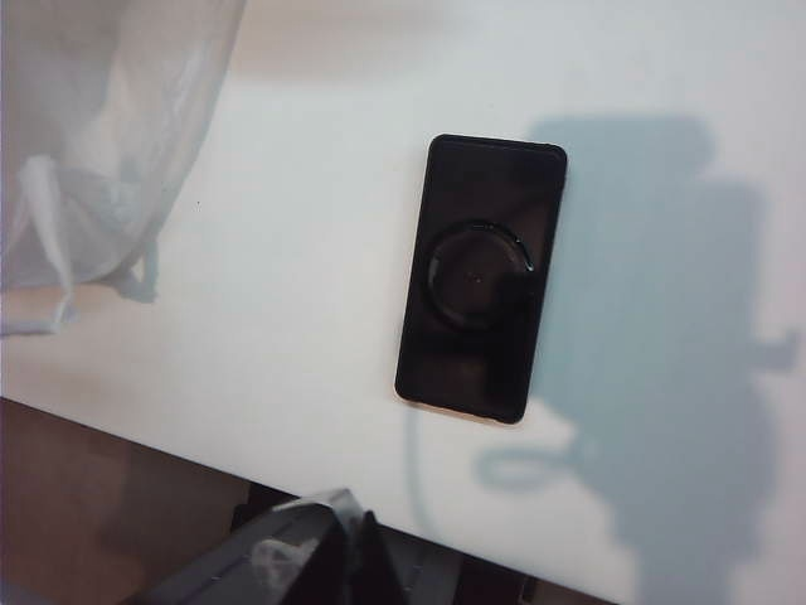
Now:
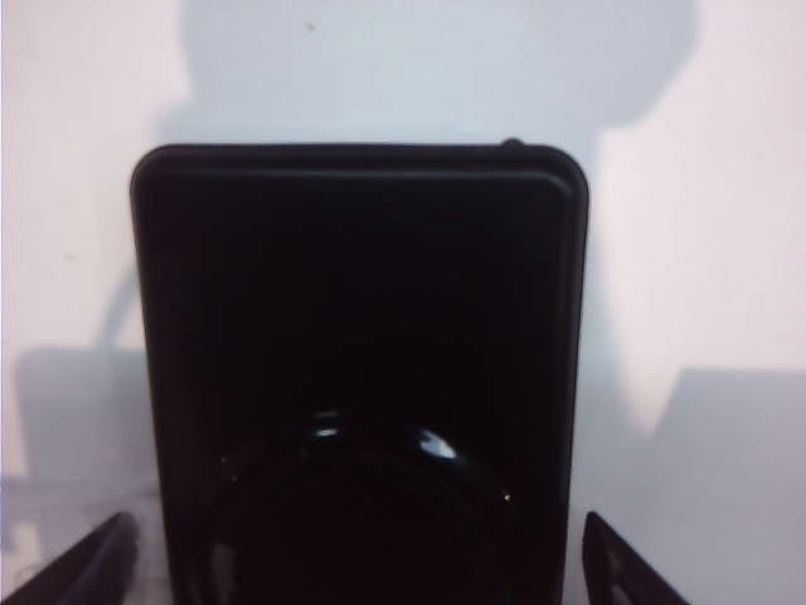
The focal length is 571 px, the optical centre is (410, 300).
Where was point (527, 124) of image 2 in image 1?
[558, 141]
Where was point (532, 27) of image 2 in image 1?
[564, 112]
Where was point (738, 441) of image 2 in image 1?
[621, 263]
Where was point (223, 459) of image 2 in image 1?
[442, 231]
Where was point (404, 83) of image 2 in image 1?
[520, 125]
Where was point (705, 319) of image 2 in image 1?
[612, 215]
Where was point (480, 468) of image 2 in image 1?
[523, 244]
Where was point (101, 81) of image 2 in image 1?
[424, 114]
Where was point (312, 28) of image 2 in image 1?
[494, 105]
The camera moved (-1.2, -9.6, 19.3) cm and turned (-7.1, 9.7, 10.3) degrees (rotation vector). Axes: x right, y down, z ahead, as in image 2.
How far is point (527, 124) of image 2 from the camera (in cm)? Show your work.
Same point in image 1: (558, 141)
Lens distortion: small
Corrected for the turn = (558, 141) rotated by (7.1, -9.7, -10.3) degrees = (425, 51)
Parallax in x = 425 - 527 = -102 px
Pixels from centre = 425 - 410 = 15 px
Depth = (focal length * move right - pixels from centre * move ahead) / parallax = (571 * (-1.2) - 15 * 19.3) / (-102) = (-685.2 - 289.5) / (-102) = -974.7 / (-102) = 9.6 cm
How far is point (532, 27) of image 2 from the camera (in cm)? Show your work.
Same point in image 1: (564, 112)
Lens distortion: small
Corrected for the turn = (564, 112) rotated by (7.1, -9.7, -10.3) degrees = (427, 19)
Parallax in x = 427 - 532 = -105 px
Pixels from centre = 427 - 410 = 17 px
Depth = (focal length * move right - pixels from centre * move ahead) / parallax = (571 * (-1.2) - 17 * 19.3) / (-105) = (-685.2 - 328.1) / (-105) = -1013.3 / (-105) = 9.7 cm
